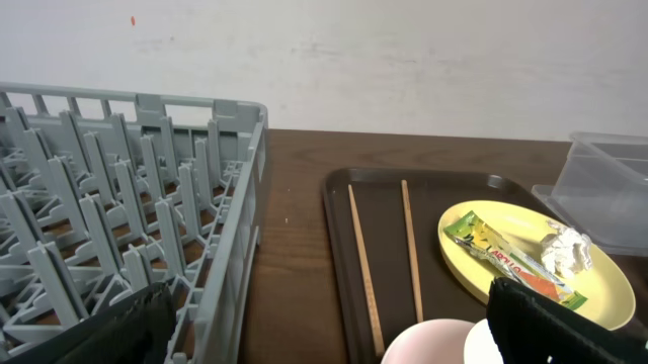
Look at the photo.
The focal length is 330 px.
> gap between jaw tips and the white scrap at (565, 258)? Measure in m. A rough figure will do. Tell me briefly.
My estimate: 0.34 m.
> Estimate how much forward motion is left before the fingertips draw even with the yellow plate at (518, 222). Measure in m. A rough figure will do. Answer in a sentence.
I'd say 0.28 m.
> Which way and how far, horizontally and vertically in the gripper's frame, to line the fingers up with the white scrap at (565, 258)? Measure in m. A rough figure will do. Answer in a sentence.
Move the gripper 0.24 m right and 0.14 m down.
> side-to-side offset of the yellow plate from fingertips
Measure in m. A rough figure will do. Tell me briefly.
0.24 m right.
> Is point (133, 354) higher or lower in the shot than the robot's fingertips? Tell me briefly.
In the shot, point (133, 354) appears lower than the robot's fingertips.
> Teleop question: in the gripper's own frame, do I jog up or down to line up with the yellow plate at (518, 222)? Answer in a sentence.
Move down.
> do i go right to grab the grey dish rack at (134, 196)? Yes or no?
no
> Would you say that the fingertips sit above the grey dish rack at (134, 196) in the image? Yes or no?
No.
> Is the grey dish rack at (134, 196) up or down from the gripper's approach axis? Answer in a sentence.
The gripper should go down.
